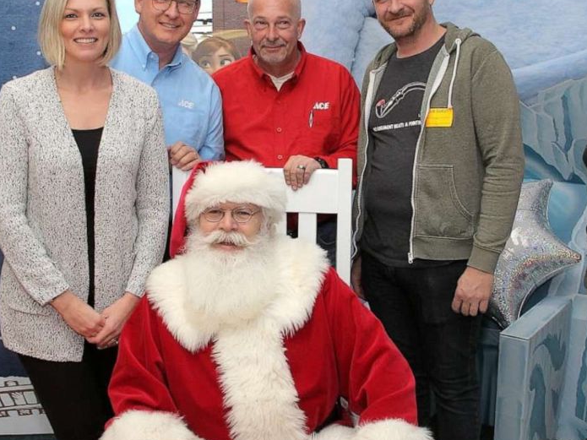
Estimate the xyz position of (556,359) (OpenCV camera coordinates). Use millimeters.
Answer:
(928, 492, 2530)

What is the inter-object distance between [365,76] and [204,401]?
107 centimetres

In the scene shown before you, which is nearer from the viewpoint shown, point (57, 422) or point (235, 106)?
point (57, 422)

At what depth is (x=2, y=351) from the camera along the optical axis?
2.54m

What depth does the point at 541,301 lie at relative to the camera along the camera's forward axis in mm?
2618

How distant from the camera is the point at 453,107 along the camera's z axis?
6.06ft

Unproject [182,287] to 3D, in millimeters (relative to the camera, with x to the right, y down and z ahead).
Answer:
(-247, 150, 1549)

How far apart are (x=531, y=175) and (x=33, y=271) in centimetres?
194

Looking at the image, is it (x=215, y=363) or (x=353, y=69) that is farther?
(x=353, y=69)

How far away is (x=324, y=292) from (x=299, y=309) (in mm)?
77

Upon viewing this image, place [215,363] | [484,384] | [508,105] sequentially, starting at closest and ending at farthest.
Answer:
[215,363], [508,105], [484,384]

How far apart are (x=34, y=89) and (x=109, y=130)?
0.19 meters

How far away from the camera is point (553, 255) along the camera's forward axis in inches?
102

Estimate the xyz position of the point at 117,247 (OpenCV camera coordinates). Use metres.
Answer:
(-0.40, 0.06, 1.60)

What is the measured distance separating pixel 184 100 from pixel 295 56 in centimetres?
37

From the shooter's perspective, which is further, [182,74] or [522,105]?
[522,105]

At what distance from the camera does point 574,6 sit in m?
2.60

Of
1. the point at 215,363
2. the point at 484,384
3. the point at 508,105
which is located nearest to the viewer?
the point at 215,363

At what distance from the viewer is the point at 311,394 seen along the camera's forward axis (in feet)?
5.02

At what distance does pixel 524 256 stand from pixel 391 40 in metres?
1.04

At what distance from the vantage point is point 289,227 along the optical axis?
6.75 ft

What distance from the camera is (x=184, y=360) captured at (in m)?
1.51

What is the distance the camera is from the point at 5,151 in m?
1.49
